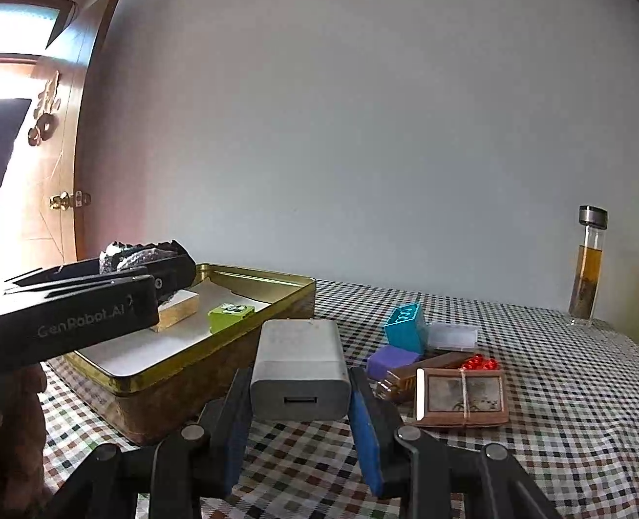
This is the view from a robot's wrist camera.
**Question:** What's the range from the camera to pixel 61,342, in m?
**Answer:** The camera is 0.065 m from pixel 61,342.

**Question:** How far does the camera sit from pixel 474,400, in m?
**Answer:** Maybe 0.172 m.

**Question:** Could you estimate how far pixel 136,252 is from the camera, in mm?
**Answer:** 157 mm, roughly.

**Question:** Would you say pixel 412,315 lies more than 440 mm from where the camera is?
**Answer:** no

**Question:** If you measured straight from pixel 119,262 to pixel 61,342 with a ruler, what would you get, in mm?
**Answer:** About 105 mm.

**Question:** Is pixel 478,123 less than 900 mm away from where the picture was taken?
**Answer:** yes

